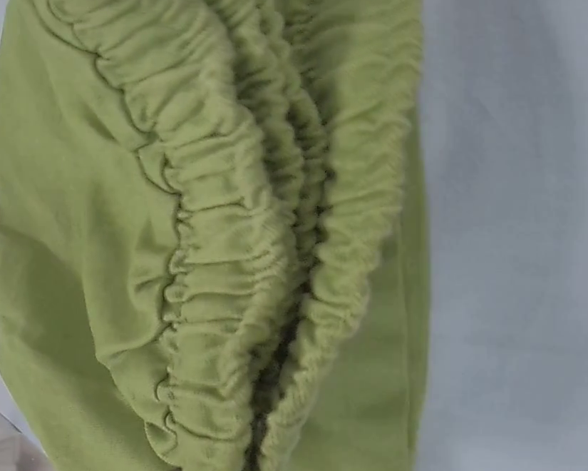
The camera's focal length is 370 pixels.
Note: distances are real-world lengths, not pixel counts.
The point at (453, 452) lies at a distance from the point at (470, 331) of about 0.045 m.
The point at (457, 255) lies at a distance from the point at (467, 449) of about 0.067 m.
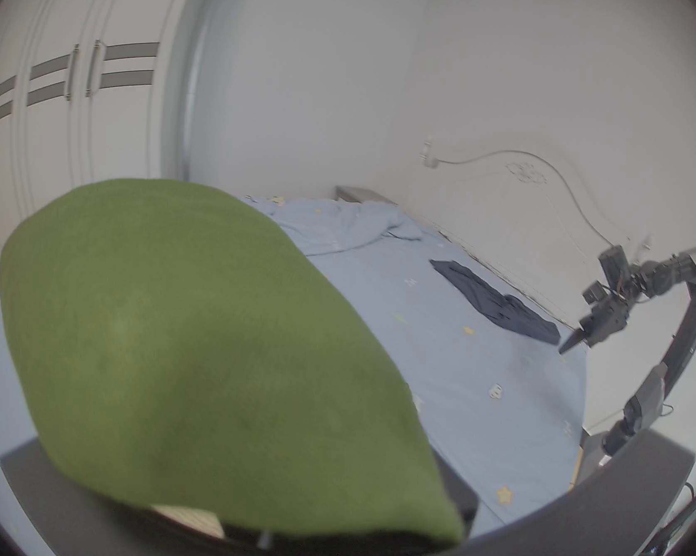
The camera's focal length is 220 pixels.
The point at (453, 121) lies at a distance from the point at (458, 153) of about 0.245 m.
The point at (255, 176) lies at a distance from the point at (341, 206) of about 0.834 m.
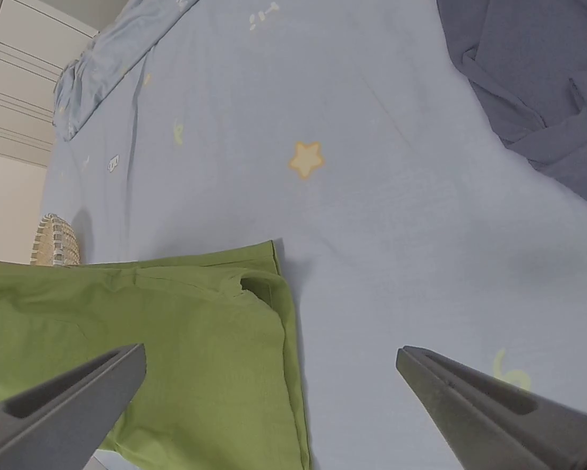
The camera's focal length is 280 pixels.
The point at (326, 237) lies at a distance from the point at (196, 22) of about 0.474 m.
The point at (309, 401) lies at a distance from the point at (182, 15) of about 0.685 m.
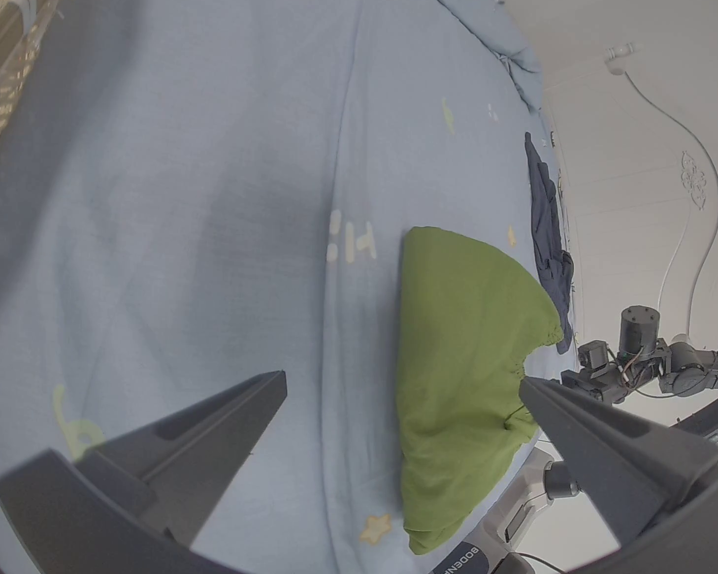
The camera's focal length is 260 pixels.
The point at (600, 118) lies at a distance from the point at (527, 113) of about 0.471 m.
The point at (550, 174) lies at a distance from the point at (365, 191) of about 0.888 m.
